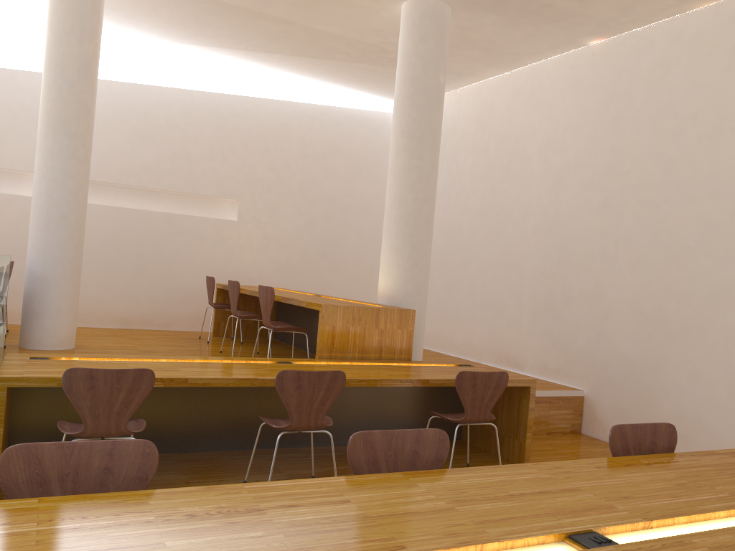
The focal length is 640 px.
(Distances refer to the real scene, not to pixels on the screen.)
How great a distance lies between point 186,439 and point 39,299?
215 centimetres

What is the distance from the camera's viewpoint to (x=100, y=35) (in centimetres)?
547

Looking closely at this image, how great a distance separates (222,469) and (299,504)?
2.29m

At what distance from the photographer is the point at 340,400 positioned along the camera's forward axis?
4.47m

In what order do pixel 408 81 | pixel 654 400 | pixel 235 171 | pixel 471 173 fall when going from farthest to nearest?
pixel 235 171 > pixel 471 173 > pixel 408 81 > pixel 654 400

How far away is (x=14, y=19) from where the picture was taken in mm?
6741

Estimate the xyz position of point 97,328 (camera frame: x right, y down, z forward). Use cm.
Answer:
(-302, 59, 712)

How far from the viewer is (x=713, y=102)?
467 centimetres

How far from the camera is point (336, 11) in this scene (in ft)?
18.9

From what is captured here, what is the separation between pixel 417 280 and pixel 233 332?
292cm

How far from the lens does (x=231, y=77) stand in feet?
25.8

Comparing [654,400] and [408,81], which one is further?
[408,81]

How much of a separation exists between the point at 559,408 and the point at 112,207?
5.22 metres

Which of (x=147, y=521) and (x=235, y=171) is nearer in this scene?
(x=147, y=521)

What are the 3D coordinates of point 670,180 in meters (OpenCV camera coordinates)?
(2.35, -0.74, 4.95)

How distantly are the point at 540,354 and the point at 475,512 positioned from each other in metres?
4.62

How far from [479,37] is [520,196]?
1615mm

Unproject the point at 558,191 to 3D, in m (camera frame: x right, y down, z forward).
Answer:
(1.81, -0.80, 6.04)

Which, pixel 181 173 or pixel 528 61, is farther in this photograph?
pixel 181 173

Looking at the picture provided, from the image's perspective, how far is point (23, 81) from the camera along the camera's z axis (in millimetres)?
6767

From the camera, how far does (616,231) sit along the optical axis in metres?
5.38

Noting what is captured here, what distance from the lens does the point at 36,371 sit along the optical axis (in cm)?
308

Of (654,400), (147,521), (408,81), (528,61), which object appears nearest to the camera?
(147,521)
